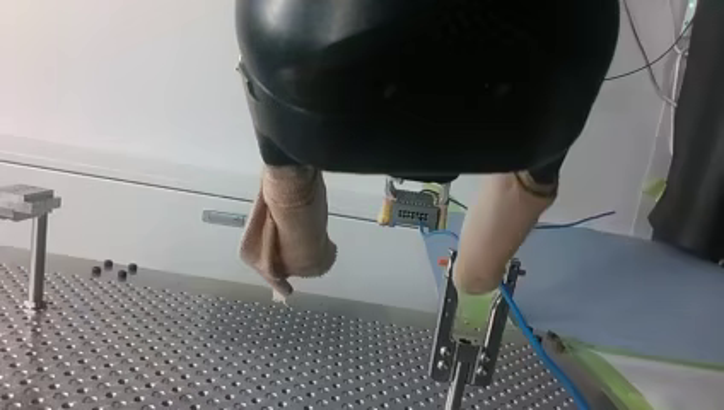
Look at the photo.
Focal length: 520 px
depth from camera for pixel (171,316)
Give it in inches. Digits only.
20.4
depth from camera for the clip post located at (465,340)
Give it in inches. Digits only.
9.8
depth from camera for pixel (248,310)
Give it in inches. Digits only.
22.3
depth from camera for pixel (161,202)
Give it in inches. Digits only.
40.2
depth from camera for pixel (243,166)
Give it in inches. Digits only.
48.9
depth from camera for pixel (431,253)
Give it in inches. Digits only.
35.1
